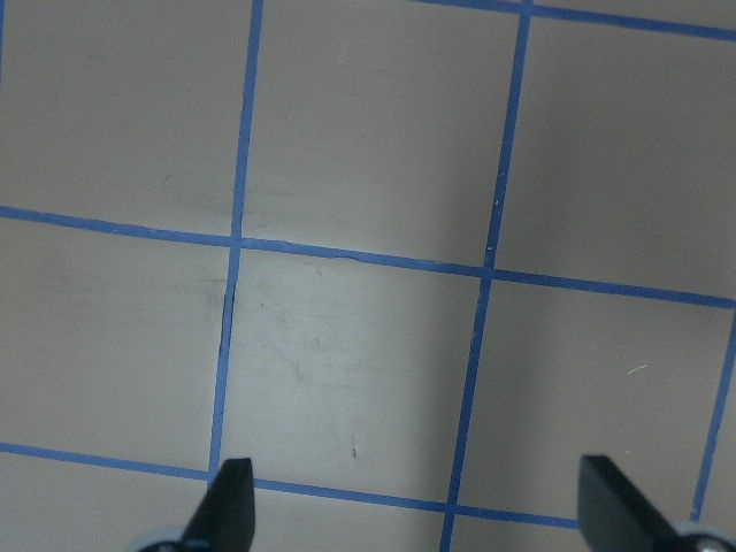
The distance between the lens and the point at (112, 24) is 0.486 metres.
The distance between the lens and the point at (344, 24) is 0.481 metres.
The distance between the lens and the point at (381, 452) is 0.527 metres.
